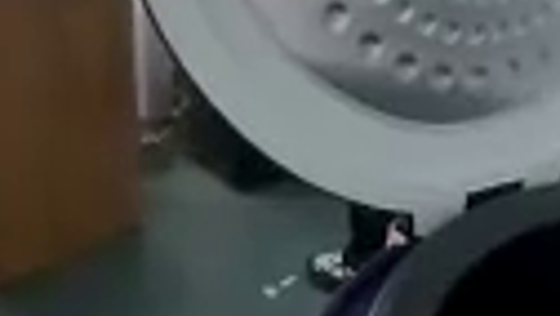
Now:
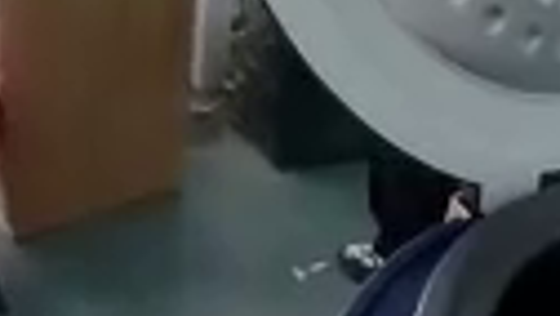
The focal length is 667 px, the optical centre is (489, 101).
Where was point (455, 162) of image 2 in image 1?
[383, 196]
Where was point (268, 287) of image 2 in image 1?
[240, 309]
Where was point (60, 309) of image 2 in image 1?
out of view
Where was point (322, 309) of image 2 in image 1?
out of view
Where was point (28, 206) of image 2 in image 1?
out of view
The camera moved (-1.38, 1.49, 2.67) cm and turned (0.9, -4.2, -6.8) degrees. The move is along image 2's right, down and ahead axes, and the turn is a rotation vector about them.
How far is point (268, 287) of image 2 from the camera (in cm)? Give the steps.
In image 1: (240, 309)
Lens distortion: too large to triangulate
Depth by eye ≈ 159.2 cm
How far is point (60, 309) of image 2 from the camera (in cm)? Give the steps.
In image 1: out of view, so can't triangulate
Depth by eye ≈ 130.2 cm
